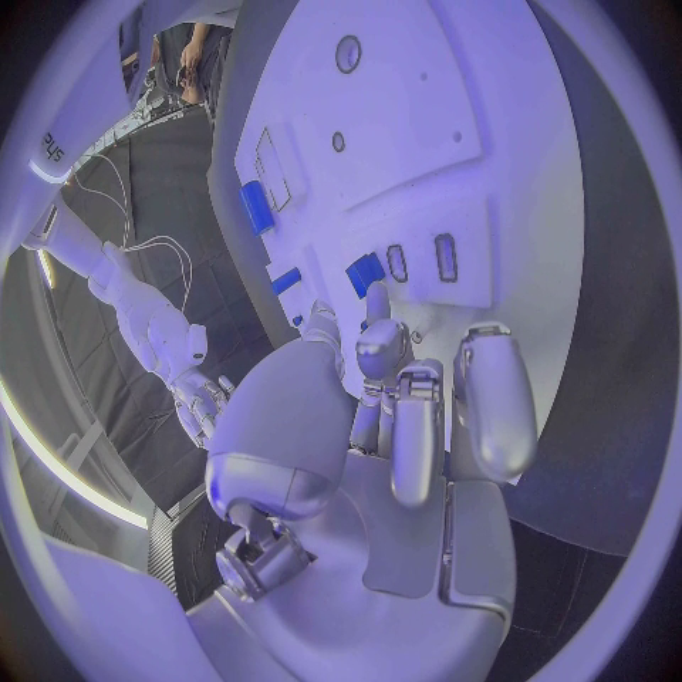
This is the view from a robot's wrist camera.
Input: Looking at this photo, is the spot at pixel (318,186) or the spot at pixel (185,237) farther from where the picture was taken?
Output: the spot at pixel (185,237)
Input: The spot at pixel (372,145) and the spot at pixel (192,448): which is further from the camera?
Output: the spot at pixel (192,448)
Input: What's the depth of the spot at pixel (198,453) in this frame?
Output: approximately 931 mm
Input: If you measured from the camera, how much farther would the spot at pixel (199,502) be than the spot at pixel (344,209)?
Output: approximately 724 mm
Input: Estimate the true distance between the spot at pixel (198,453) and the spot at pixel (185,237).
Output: approximately 1025 mm
